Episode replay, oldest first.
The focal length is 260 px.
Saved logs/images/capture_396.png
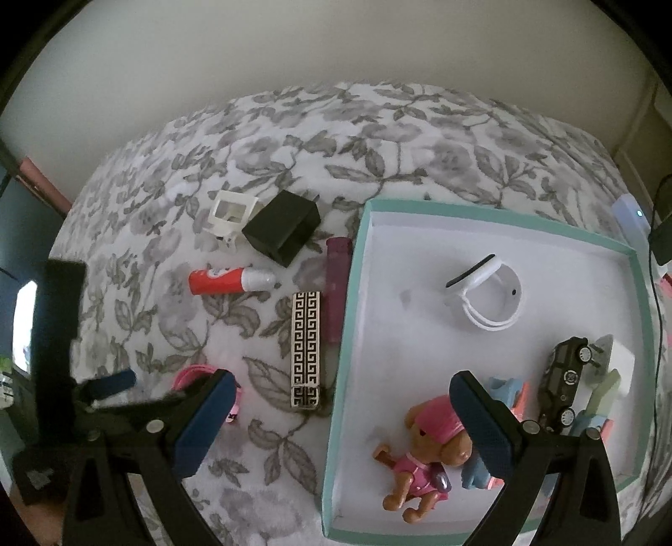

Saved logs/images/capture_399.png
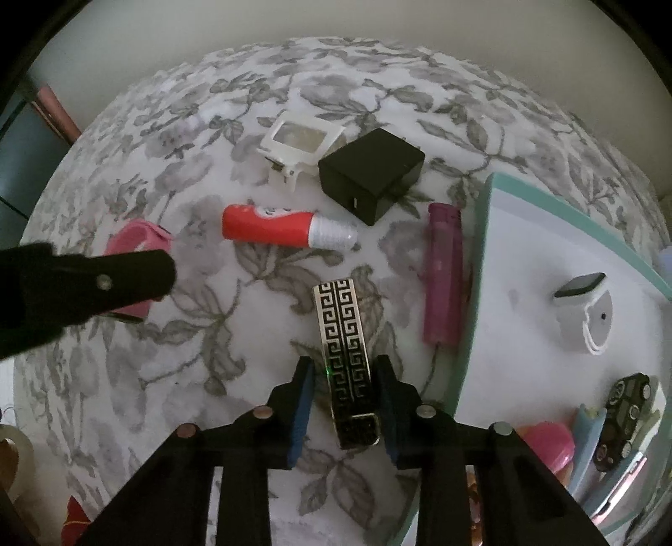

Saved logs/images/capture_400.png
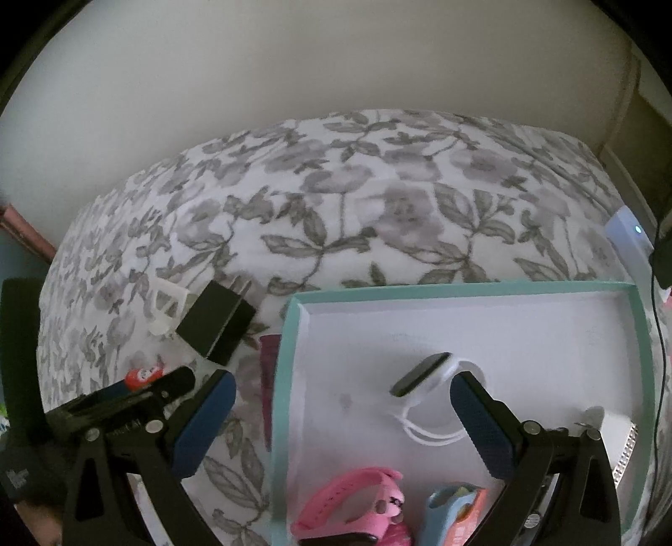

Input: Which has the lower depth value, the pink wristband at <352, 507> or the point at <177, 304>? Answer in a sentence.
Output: That would be the pink wristband at <352, 507>.
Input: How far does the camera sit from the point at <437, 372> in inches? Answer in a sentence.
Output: It's roughly 4.7 inches from the lens.
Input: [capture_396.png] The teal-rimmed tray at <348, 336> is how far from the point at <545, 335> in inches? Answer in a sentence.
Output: The distance is about 6.0 inches.
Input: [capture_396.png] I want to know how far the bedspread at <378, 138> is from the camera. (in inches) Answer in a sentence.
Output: Its depth is about 9.6 inches.
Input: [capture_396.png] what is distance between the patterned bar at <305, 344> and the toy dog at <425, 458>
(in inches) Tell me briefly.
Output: roughly 4.0 inches
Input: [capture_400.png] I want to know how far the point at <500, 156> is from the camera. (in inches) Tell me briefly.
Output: Roughly 8.6 inches from the viewpoint.
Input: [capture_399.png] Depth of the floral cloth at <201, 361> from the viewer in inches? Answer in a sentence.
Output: I'd say 5.2 inches.
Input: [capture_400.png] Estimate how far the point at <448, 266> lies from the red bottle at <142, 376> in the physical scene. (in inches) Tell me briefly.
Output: About 10.3 inches, straight-line.
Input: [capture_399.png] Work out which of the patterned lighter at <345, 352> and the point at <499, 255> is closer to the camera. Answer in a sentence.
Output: It looks like the patterned lighter at <345, 352> is nearer.
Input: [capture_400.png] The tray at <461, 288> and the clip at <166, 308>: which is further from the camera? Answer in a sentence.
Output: The clip is further away.
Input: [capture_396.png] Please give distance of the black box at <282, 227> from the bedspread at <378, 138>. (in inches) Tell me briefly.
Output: About 6.2 inches apart.
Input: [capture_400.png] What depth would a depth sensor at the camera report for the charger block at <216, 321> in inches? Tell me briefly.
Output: Roughly 6.5 inches from the viewpoint.
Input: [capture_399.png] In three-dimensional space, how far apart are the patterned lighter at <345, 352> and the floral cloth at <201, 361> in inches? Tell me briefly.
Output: Approximately 3.3 inches.
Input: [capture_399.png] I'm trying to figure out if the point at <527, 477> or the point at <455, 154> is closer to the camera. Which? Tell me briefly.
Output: Looks like the point at <527, 477>.
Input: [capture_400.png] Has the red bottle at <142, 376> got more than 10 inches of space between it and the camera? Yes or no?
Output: No
